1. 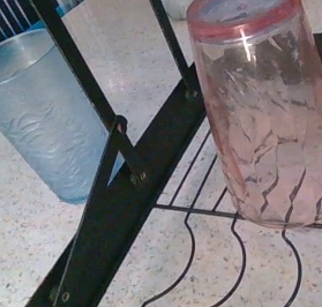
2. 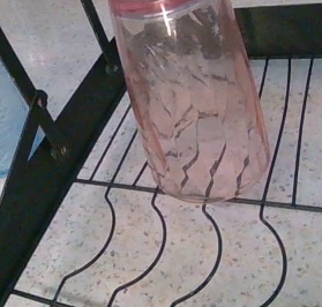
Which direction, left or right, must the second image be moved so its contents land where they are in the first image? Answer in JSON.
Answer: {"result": "right"}
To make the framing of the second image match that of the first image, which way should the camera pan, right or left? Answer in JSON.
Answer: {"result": "left"}
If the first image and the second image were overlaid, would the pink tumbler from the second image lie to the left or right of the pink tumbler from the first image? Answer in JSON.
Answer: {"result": "left"}
